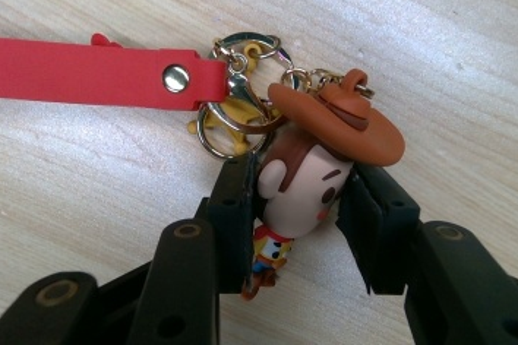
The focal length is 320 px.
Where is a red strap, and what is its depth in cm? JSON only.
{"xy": [15, 69], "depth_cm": 8.5}
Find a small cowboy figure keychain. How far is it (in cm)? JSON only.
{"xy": [340, 133], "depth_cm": 6.5}
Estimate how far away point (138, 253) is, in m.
0.113
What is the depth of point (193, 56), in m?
0.084
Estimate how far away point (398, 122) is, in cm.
10.5
